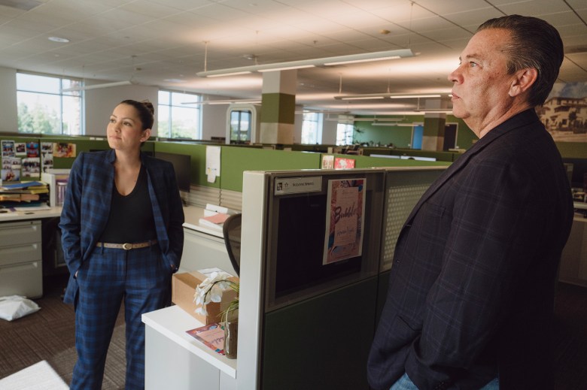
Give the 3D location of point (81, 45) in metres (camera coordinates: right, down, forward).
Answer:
(-4.01, -2.83, 8.16)

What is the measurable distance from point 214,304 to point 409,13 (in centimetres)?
461

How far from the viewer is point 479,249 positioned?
80 centimetres

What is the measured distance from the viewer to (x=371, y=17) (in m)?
5.27

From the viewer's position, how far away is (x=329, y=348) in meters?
1.33

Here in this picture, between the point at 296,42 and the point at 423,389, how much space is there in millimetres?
6604

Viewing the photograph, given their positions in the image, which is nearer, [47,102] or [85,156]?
[85,156]

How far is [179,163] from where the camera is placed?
3.99 metres

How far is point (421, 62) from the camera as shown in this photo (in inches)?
317

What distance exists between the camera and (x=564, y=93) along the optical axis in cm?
813

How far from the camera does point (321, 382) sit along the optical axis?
4.32 feet

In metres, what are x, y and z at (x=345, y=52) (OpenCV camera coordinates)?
(0.90, -2.47, 7.43)

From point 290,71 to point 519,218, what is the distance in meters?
9.57

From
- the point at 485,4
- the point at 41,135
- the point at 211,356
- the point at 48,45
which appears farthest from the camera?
the point at 48,45

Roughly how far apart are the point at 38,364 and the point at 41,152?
209cm

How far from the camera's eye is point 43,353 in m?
2.69

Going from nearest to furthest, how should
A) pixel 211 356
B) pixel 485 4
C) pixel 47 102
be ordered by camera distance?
pixel 211 356 → pixel 485 4 → pixel 47 102

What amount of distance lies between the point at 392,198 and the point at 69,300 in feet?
4.74

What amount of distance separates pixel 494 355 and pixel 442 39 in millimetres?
6117

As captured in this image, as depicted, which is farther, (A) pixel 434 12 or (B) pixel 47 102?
(B) pixel 47 102

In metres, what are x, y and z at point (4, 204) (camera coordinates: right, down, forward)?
(-2.43, 0.08, 3.63)

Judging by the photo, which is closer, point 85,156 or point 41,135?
point 85,156

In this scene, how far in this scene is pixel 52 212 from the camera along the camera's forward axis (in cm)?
358
